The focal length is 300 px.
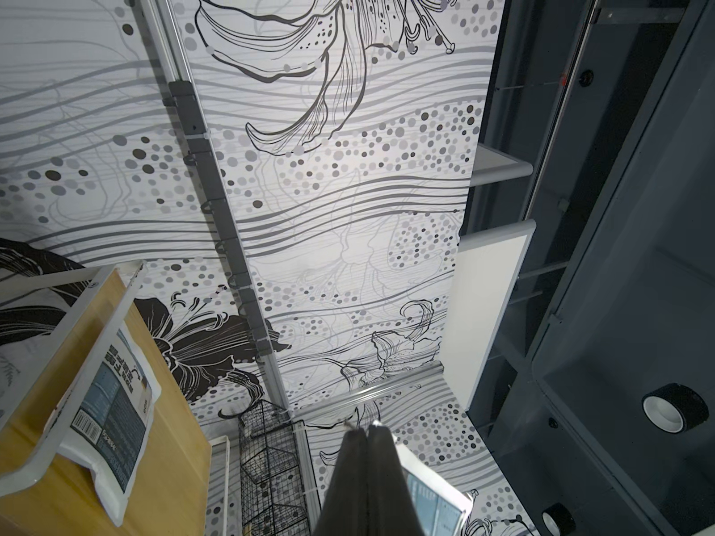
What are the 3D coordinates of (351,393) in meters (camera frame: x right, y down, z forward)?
(-0.016, 0.387, 0.992)

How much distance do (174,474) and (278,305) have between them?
391 millimetres

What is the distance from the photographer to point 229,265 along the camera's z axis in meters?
0.56

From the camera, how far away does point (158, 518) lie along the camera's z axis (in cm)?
27.3

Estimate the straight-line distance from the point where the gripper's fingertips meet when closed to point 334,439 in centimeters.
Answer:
90.1

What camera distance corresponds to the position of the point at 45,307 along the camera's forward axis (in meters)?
0.53

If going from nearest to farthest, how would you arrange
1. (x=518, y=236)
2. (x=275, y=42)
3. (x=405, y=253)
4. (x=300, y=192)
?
(x=275, y=42), (x=300, y=192), (x=405, y=253), (x=518, y=236)

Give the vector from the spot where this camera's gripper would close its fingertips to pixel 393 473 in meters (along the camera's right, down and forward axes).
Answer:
(0.007, -0.006, -0.024)

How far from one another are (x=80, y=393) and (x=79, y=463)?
41 mm

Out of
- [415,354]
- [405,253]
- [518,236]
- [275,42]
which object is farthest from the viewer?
[415,354]

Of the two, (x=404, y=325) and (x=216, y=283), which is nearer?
(x=216, y=283)

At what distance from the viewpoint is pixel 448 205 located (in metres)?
0.70

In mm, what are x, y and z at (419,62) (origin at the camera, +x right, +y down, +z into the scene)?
(106, -325, 509)

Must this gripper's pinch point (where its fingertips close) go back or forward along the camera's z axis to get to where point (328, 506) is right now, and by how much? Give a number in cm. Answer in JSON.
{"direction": "back", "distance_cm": 3.2}

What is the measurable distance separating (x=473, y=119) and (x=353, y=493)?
0.67 metres

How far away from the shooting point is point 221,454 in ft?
2.79

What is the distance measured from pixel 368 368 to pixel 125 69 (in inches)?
33.01

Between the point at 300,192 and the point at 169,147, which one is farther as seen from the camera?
the point at 300,192

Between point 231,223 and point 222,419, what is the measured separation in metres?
0.59

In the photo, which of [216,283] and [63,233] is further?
[216,283]

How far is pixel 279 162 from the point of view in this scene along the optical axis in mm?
522

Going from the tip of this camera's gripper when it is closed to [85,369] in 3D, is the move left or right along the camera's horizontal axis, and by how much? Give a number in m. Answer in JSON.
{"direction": "left", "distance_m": 0.170}

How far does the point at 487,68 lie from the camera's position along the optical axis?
0.55 m

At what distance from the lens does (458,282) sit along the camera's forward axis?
2.860ft

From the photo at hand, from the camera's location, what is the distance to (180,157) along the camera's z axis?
1.575 ft

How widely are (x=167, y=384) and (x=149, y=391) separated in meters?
0.06

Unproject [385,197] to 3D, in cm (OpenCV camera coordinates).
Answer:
(6.1, -13.7, 63.2)
